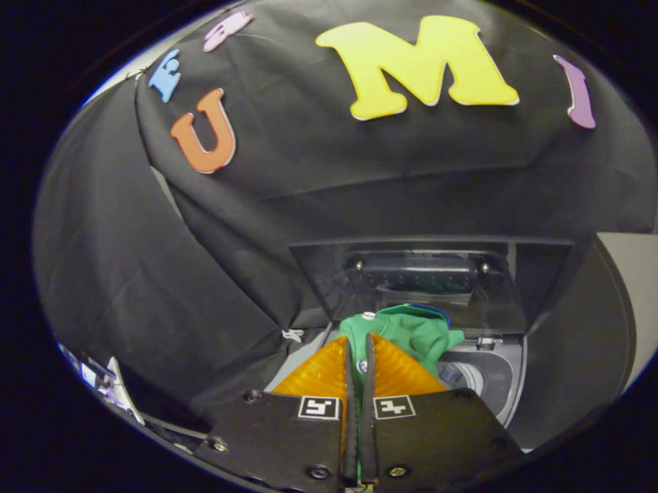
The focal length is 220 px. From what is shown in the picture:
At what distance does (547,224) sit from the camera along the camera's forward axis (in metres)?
0.381

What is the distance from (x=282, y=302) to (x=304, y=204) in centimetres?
75.5

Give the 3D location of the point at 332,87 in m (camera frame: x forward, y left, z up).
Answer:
(0.370, 0.013, 0.413)

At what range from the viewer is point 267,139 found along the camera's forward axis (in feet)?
1.725

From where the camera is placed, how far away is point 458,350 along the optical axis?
0.871 feet

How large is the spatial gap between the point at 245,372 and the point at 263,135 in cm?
149.8

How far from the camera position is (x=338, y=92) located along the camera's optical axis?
37.6 cm

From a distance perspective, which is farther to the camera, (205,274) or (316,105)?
(205,274)

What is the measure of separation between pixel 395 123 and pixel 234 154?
0.483m

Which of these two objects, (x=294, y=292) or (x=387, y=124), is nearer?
(x=387, y=124)

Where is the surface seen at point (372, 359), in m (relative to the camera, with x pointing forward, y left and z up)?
(0.100, -0.021, -0.068)

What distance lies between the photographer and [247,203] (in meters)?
0.719

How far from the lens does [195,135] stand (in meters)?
0.570

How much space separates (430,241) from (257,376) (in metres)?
1.512

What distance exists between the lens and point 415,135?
39.7cm

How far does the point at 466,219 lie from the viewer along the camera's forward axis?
0.491 metres

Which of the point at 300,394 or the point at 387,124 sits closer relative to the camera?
the point at 300,394
